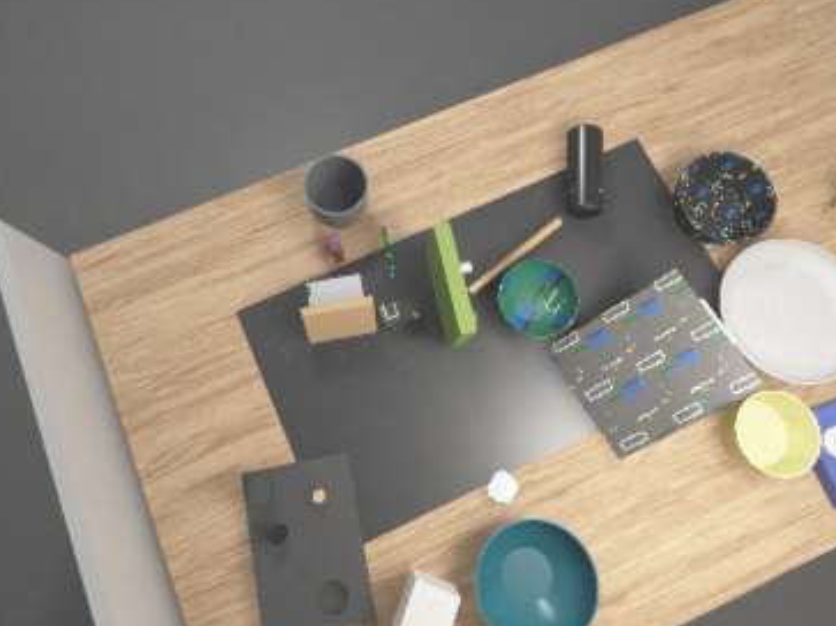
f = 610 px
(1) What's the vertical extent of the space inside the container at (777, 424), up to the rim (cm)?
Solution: 5.3 cm
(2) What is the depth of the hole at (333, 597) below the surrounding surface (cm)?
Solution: 1.2 cm
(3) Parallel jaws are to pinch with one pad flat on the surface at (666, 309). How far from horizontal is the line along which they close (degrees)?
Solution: 61°
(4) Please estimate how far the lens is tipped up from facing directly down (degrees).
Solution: 12°
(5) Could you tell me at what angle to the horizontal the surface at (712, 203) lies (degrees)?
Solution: 0°
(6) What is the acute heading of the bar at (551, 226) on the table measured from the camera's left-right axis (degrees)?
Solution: 39°
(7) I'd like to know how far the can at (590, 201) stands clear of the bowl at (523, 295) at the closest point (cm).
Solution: 9.3 cm
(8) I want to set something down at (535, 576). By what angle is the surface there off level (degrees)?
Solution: 0°
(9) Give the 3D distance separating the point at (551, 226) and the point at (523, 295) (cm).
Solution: 11.1 cm
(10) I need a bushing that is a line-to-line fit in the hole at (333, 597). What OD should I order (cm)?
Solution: 4.1 cm
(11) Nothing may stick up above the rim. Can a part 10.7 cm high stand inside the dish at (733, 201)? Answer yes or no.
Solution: No
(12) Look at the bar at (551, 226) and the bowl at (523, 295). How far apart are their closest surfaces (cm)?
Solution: 1.7 cm
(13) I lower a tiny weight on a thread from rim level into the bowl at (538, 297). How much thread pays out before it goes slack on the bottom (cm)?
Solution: 4.7 cm
